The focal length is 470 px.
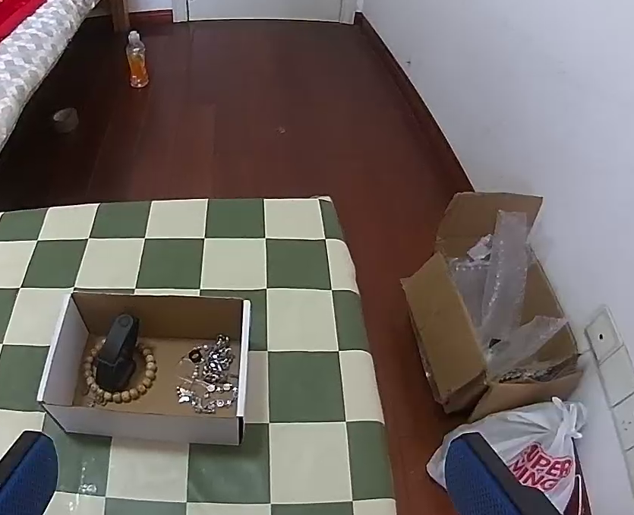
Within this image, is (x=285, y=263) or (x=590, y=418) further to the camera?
(x=590, y=418)

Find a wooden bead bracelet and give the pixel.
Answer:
[146,375]

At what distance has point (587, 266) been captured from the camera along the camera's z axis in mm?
861

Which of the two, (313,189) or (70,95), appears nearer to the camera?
(313,189)

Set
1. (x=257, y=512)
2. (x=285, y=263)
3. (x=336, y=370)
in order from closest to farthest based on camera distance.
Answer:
(x=257, y=512) < (x=336, y=370) < (x=285, y=263)

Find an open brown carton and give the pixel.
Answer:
[481,310]

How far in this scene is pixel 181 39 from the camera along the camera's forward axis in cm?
203.6

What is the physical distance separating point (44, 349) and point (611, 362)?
94.1cm

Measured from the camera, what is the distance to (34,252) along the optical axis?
0.53m

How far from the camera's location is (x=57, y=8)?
1.13m

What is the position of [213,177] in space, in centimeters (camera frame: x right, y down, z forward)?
(-30.4, -24.3, 136.6)

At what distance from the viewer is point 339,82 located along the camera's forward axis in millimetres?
1863

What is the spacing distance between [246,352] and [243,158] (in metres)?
1.12

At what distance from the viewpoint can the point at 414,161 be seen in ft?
5.11

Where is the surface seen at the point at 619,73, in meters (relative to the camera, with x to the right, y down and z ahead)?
(0.595, -0.363, 0.716)

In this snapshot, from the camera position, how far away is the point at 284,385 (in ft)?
1.53

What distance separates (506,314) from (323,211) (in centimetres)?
57.8

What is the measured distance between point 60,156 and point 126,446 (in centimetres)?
128.0

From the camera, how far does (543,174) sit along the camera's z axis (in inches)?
39.63
